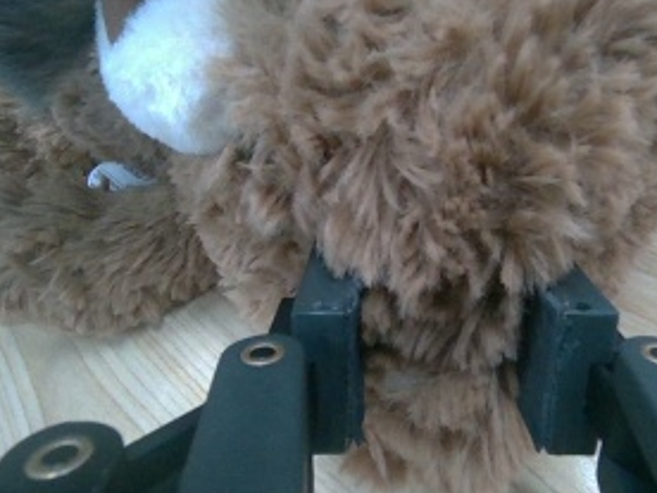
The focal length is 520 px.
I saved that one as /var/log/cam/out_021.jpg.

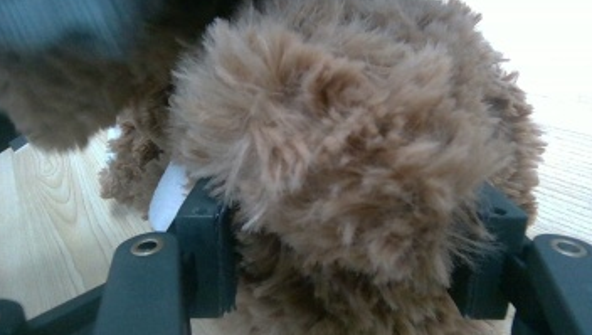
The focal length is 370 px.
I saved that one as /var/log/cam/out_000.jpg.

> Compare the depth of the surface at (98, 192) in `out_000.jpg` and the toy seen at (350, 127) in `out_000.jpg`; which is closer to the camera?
The toy seen at (350, 127) in `out_000.jpg`
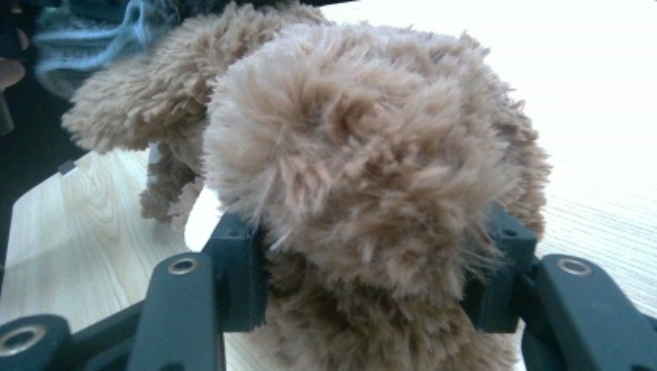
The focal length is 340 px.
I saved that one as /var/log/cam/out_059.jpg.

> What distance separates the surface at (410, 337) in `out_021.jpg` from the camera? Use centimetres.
Approx. 8.0 cm
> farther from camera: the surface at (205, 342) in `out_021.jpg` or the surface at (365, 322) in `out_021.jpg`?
The surface at (205, 342) in `out_021.jpg`
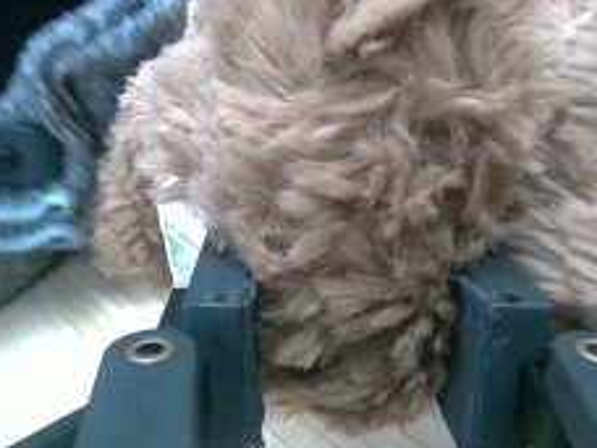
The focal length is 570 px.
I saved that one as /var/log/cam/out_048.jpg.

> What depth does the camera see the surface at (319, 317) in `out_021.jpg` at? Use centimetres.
Approx. 7.2 cm
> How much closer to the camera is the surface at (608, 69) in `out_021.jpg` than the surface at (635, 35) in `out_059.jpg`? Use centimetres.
16.8 cm
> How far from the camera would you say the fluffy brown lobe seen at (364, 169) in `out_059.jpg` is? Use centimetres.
Approx. 6.8 cm
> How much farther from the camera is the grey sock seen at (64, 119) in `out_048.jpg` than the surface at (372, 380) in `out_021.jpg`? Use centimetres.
13.1 cm
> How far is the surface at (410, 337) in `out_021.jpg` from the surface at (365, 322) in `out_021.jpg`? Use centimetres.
Approx. 0.7 cm
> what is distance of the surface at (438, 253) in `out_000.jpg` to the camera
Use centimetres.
Approx. 6.9 cm
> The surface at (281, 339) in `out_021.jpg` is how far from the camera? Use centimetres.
Approx. 7.1 cm
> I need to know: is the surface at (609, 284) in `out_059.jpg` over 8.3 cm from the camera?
No
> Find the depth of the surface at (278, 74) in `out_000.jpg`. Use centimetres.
Approx. 7.2 cm
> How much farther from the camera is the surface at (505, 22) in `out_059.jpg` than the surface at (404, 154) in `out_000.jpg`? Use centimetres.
26.3 cm
